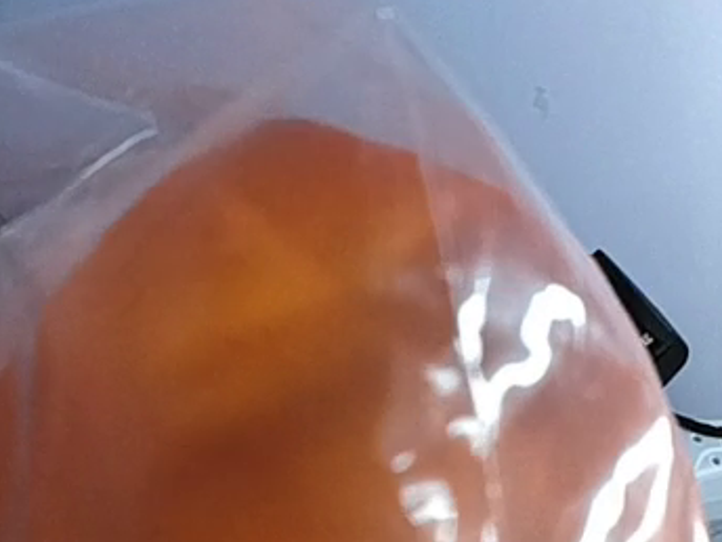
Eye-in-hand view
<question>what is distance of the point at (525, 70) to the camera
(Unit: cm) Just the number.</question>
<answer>59.4</answer>
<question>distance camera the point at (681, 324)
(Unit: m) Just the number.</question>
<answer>0.626</answer>
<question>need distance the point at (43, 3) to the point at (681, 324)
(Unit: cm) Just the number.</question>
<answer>68.4</answer>
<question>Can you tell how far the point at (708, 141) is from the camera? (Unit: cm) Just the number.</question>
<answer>58.1</answer>
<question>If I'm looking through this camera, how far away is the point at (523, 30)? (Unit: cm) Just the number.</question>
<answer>58.5</answer>
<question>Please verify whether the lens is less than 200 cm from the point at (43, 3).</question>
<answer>yes</answer>
